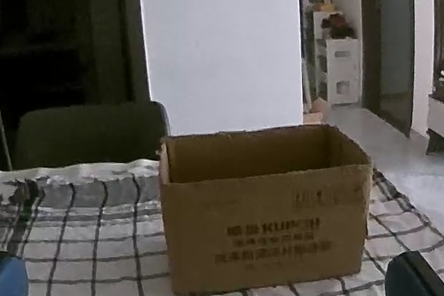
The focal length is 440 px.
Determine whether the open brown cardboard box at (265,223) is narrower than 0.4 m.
yes
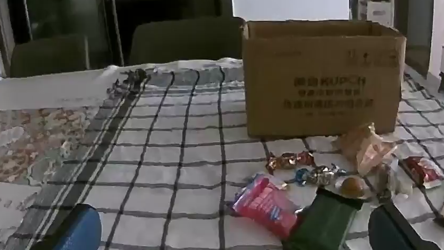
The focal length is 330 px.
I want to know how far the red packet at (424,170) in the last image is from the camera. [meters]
0.348 m
